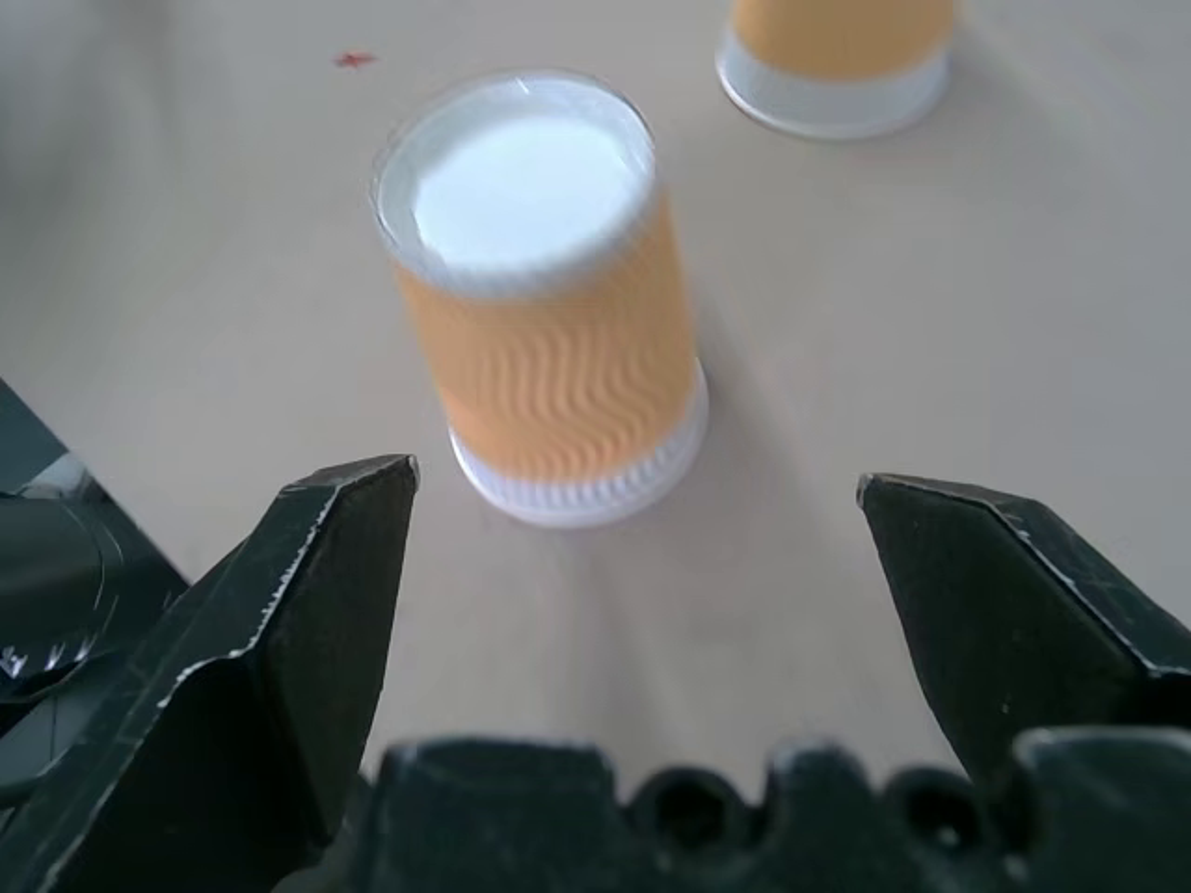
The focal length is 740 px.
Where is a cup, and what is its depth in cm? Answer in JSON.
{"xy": [518, 199], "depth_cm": 13.9}
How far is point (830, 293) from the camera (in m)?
0.213
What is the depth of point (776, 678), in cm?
16.4
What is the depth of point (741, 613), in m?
0.173
